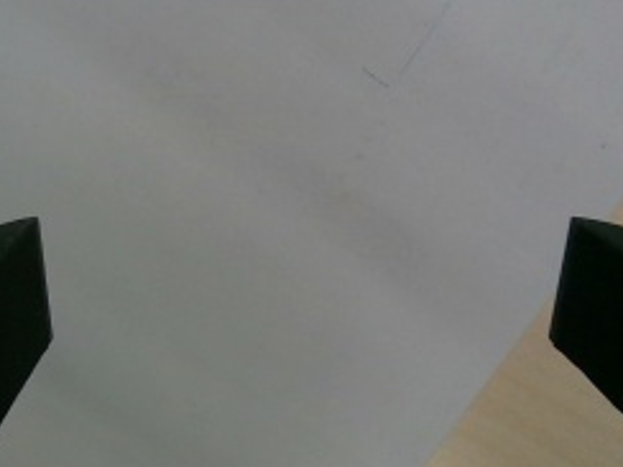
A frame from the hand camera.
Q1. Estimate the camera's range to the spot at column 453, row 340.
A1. 11.2 in

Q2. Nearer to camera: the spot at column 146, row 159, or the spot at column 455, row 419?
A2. The spot at column 146, row 159

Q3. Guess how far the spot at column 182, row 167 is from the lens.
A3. 9.7 in

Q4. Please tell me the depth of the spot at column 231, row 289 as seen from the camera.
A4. 10.2 in

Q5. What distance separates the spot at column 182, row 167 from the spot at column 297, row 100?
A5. 2.4 in

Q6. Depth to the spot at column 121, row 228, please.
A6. 9.6 in

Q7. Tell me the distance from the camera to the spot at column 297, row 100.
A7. 10.0 in

